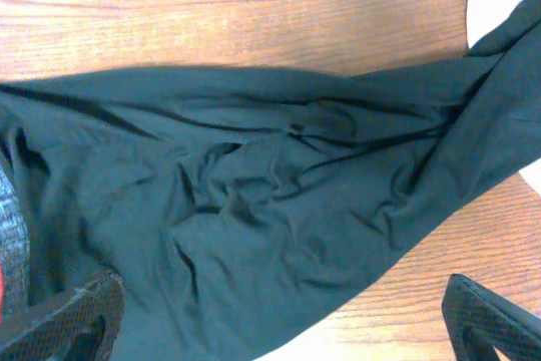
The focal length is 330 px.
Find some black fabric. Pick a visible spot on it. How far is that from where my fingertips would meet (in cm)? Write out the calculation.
Where the fingertips would meet: pixel (282, 298), depth ≈ 9.5 cm
Black fabric: pixel (249, 185), depth ≈ 32.1 cm
Ahead = object depth − fingertip depth = 32.1 − 9.5 = 22.6 cm
Right of the fingertips ≈ -3.3 cm
Down from the fingertips ≈ -2.9 cm
Total distance = √(ahead² + right² + down²) = √(22.6² + (-3.3)² + (-2.9)²) = 23.0 cm
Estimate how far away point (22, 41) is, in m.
0.363
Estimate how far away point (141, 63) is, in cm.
35.0
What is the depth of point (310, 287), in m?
0.303
